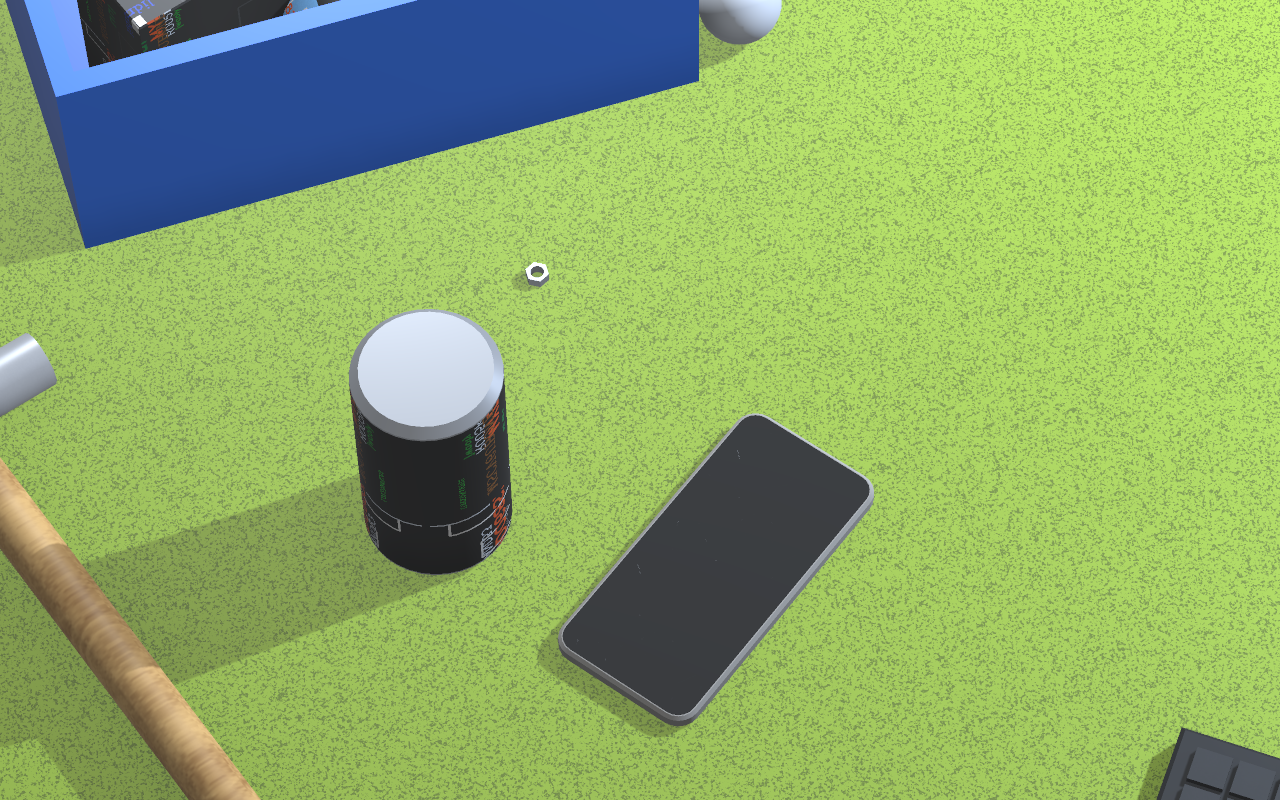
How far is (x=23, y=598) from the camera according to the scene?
205.2cm

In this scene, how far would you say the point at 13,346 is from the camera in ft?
6.864

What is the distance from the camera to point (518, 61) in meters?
2.139

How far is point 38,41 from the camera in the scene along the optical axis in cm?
206.5

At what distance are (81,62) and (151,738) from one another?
37.6 centimetres

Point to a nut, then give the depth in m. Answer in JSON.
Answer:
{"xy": [534, 269], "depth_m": 2.139}

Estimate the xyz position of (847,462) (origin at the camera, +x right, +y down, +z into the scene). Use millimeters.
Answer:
(93, 28, 2086)

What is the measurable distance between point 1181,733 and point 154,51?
54.3cm

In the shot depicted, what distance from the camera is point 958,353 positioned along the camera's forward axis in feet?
6.943

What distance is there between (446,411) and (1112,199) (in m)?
0.377

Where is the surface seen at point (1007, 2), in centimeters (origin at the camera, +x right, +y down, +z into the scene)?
(17.6, -19.0, 222.2)

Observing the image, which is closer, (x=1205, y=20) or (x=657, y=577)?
(x=657, y=577)

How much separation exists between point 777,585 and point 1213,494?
0.664 ft

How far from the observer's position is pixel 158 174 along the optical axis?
2121 mm

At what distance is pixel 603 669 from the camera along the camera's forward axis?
6.630 ft

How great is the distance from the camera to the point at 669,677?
6.623ft

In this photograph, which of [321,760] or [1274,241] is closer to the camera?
[321,760]
